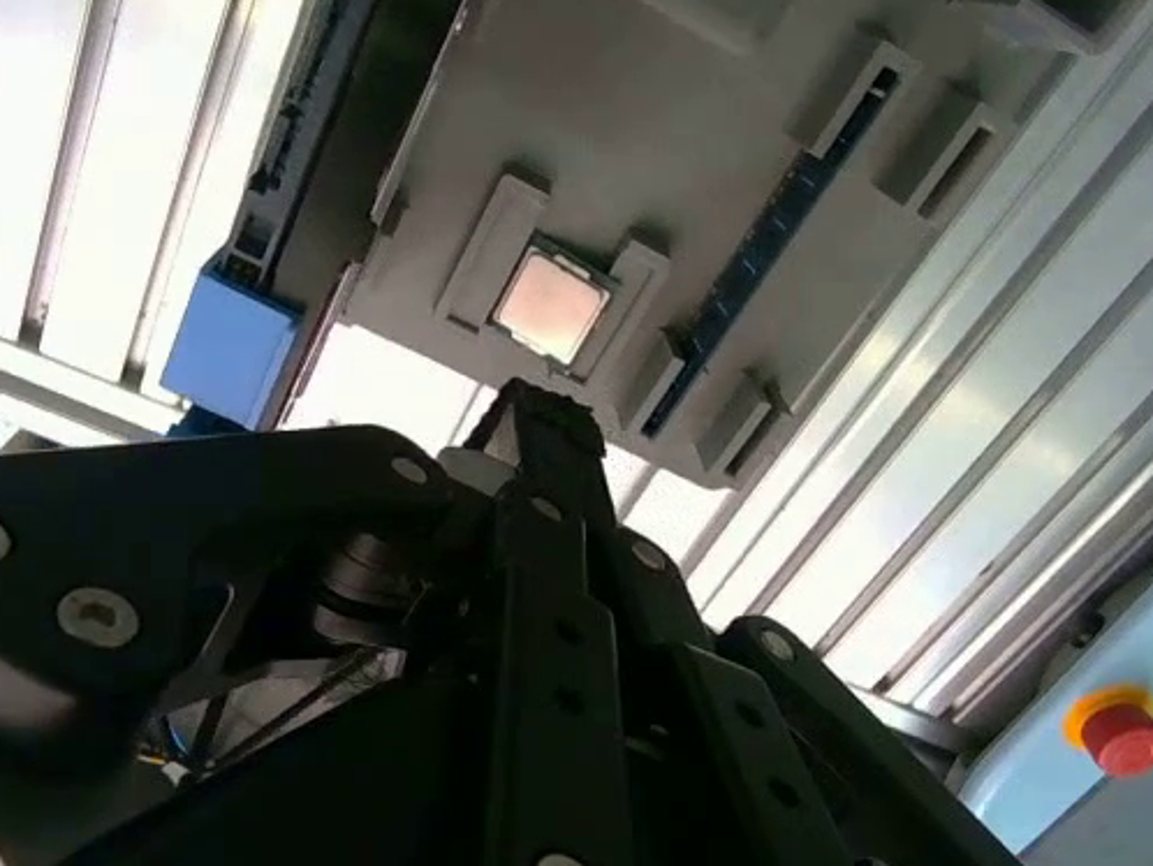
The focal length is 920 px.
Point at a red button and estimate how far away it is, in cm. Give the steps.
Position in the image: (1126, 735)
Endpoints: (1100, 767), (1149, 717)
Span in pixels = sqrt((1149 - 1100)^2 + (767 - 717)^2) = 70 px
Real span: about 2.7 cm
Distance = focal length * real span / span in pixels = 920 * 2.7 / 70 = 35.5 cm
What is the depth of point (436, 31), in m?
0.151
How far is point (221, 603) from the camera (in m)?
0.096
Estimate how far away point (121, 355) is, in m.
0.353
